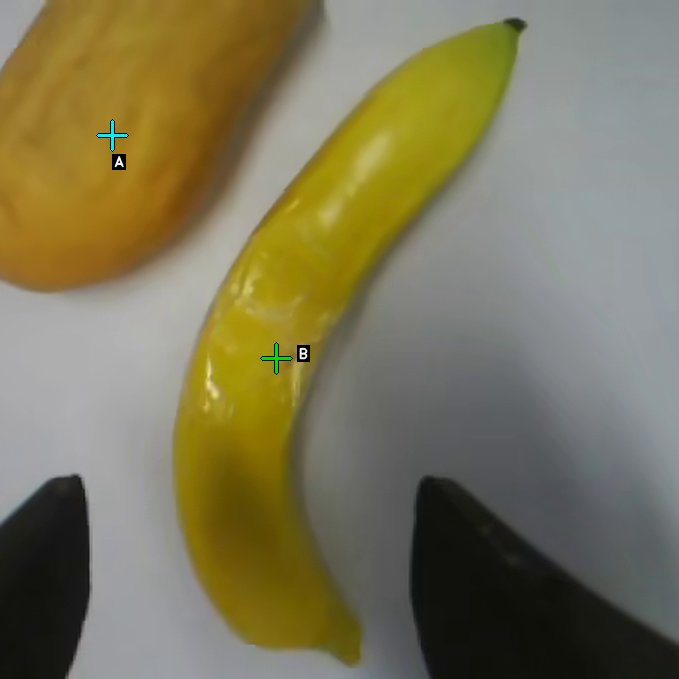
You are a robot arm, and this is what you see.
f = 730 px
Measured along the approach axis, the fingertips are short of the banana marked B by 6.6 cm.
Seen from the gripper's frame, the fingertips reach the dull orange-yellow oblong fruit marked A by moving 3.0 cm left, 5.8 cm up and 6.5 cm forward.
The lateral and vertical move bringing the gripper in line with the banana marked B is 0.8 cm right and 0.5 cm up.
